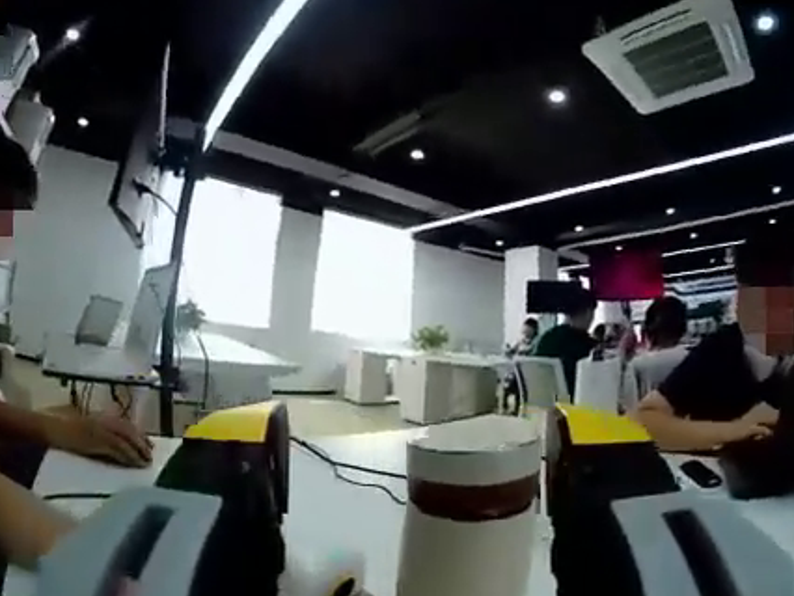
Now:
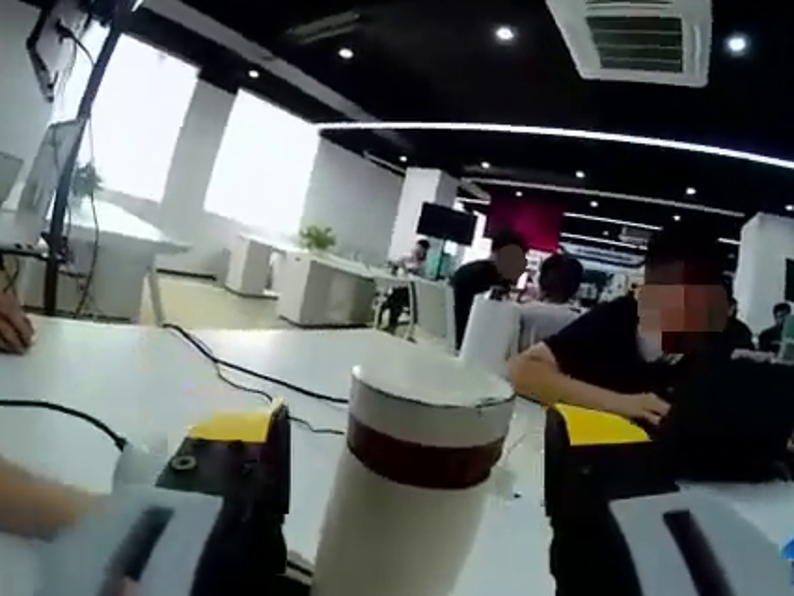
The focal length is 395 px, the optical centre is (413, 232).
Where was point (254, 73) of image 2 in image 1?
[335, 192]
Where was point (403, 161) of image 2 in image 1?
[500, 245]
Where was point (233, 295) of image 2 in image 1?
[354, 405]
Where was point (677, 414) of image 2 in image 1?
[786, 420]
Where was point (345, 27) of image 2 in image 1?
[409, 130]
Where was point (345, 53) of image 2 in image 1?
[416, 154]
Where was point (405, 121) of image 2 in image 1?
[491, 206]
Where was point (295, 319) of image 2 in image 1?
[420, 420]
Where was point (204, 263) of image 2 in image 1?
[319, 380]
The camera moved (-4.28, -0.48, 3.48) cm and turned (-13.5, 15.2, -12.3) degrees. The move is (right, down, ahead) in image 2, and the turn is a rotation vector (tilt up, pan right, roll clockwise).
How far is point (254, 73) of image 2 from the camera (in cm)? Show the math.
Same point in image 1: (335, 192)
Lens distortion: too large to triangulate
Depth by eye: about 463.6 cm
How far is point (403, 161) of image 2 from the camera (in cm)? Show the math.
Same point in image 1: (500, 245)
Lens distortion: small
Without the rotation = (500, 245) rotated by (13.5, -15.2, 12.3) degrees = (400, 159)
Shift in x = 400 - 403 = -3 px, too small to triangulate
Depth by eye: about 640.0 cm
